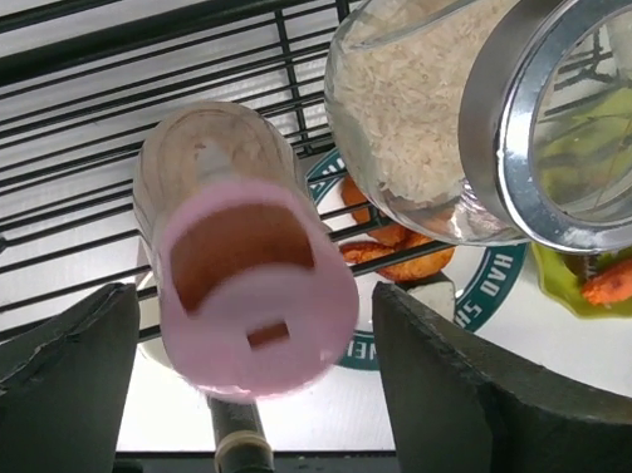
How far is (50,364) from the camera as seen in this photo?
0.278 feet

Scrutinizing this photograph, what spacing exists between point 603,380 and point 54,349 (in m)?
0.569

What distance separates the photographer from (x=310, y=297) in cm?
12.2

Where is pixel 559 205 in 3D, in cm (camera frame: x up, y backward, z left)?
(0.8, -13.9, -5.9)

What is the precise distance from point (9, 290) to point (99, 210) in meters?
0.087

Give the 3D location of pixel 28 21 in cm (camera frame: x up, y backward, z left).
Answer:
(12.3, -29.3, 16.5)

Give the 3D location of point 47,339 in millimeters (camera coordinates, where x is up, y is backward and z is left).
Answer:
(-19, -96, 49)

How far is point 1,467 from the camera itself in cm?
6.8

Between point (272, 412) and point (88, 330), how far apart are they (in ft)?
1.252

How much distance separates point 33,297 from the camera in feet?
1.193

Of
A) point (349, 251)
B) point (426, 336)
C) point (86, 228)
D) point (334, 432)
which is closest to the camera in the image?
point (426, 336)

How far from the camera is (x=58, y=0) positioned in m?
0.296

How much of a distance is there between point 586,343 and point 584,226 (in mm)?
431

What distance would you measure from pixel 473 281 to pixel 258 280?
356 millimetres

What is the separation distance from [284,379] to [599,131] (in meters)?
0.104

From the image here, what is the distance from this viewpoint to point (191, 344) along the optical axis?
0.391ft

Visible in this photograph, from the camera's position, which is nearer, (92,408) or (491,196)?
(92,408)

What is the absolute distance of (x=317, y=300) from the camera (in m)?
0.122

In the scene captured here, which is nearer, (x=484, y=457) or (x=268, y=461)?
(x=484, y=457)

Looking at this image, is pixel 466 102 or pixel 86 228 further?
pixel 86 228

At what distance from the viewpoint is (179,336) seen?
0.118 metres

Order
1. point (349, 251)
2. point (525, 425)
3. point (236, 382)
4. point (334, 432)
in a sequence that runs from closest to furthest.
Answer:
point (525, 425)
point (236, 382)
point (349, 251)
point (334, 432)

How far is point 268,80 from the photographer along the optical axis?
346mm
